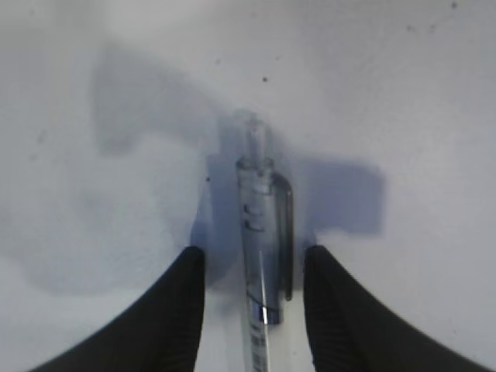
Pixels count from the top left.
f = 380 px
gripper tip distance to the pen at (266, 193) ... 3.2 centimeters
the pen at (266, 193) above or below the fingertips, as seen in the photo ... above
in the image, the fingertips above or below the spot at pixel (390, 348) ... above
